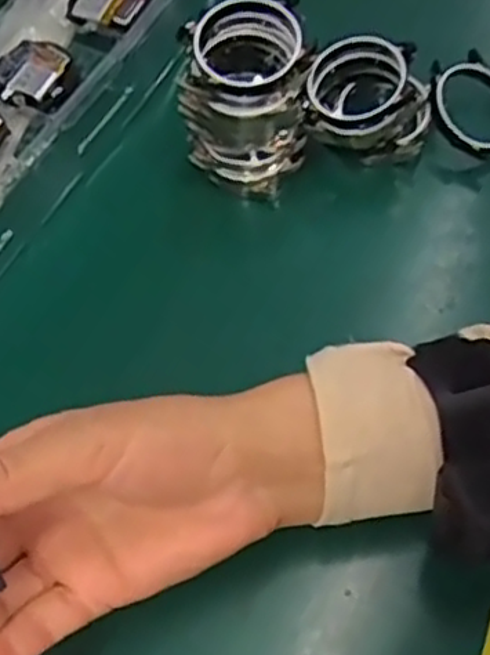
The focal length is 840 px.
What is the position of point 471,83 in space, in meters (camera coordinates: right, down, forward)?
(0.112, -0.118, 0.423)

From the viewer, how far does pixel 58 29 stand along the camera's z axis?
46.9 centimetres

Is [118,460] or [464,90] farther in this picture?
[464,90]

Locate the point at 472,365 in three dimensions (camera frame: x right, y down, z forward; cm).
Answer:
(8.4, 1.4, 30.3)

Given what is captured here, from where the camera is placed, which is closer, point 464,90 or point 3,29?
point 464,90

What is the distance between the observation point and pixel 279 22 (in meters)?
0.38

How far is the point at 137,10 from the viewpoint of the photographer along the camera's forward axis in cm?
46.8

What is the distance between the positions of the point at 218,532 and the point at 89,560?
0.05 meters

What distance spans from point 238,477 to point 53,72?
0.26 meters

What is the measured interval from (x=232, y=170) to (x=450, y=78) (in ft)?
0.38

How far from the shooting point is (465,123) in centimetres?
41.1

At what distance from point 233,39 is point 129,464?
0.21m

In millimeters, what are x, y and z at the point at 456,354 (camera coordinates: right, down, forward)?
(80, 10, 311)

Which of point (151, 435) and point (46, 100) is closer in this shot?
point (151, 435)

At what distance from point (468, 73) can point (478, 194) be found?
2.31 inches

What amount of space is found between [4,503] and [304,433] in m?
0.10

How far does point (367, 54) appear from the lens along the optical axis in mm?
404

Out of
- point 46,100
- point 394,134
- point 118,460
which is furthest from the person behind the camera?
point 46,100

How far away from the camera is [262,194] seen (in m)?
0.42

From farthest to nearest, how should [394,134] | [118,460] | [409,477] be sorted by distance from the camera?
1. [394,134]
2. [409,477]
3. [118,460]

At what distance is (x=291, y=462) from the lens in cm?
28.9

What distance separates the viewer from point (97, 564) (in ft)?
0.95

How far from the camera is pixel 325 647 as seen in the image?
0.32 metres
